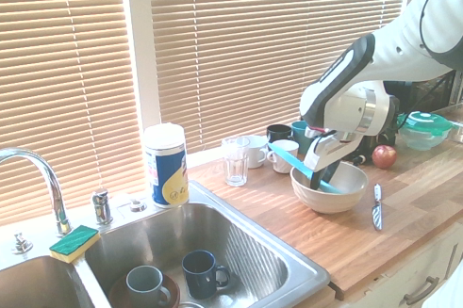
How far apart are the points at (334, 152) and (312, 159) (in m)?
0.07
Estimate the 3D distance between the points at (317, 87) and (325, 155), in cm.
21.0
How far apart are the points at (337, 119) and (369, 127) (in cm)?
6.5
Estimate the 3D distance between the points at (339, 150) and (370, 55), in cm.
36.9
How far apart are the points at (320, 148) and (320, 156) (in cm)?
2.0
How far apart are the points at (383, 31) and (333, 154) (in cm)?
37.4
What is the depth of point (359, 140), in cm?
95.9
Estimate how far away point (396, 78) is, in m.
0.58
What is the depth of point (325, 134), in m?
0.85
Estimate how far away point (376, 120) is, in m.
0.73
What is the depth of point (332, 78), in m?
0.67
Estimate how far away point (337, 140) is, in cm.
86.9
